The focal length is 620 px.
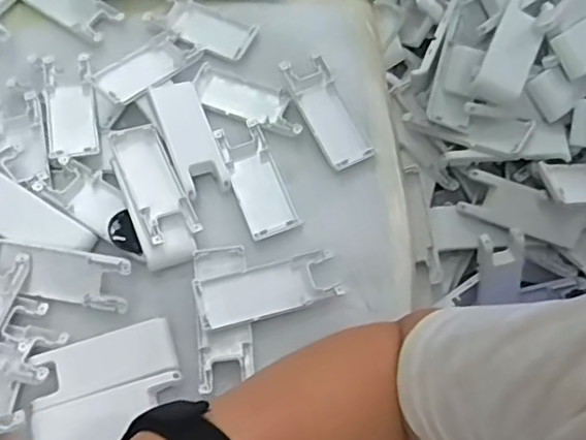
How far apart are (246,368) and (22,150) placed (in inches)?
9.72

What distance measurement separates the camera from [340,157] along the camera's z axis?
0.495 m

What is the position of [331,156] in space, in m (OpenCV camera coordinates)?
(0.031, -0.051, 0.496)

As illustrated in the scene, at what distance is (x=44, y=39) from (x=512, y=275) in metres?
0.458

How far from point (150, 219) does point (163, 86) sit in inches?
4.90

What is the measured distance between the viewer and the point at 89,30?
21.86 inches

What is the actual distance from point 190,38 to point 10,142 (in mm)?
177

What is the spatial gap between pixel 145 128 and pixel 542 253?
1.136 ft

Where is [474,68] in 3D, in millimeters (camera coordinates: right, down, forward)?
(149, -124, 508)

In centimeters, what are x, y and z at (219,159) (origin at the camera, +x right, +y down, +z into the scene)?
(-5.9, -4.8, 49.6)

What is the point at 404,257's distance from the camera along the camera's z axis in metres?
0.474

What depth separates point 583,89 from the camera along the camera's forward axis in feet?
1.637

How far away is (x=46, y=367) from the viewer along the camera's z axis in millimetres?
424

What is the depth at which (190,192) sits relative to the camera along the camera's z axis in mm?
480

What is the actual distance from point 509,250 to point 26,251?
38.2 centimetres

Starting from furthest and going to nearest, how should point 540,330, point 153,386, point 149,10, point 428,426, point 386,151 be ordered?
1. point 149,10
2. point 386,151
3. point 153,386
4. point 428,426
5. point 540,330

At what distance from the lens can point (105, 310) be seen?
449 millimetres

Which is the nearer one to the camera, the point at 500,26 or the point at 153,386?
the point at 153,386

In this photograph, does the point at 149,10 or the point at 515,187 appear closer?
the point at 515,187

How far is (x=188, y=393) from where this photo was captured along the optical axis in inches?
17.05

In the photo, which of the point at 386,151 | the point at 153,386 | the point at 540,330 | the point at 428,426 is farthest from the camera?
the point at 386,151

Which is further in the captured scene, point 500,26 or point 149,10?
point 149,10

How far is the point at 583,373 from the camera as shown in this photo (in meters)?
0.228
